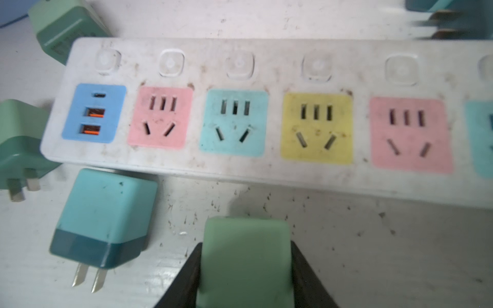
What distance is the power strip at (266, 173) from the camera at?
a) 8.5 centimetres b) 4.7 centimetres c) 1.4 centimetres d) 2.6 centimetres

a) 8.5 centimetres

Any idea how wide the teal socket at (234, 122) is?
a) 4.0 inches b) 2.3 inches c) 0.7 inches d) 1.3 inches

d) 1.3 inches

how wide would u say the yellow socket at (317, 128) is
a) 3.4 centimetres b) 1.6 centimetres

a) 3.4 centimetres

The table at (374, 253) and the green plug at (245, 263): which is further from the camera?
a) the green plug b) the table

b) the table

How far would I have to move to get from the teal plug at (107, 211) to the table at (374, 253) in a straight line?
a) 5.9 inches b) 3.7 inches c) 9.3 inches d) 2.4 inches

a) 5.9 inches

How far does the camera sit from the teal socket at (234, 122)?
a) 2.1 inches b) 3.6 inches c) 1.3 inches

b) 3.6 inches

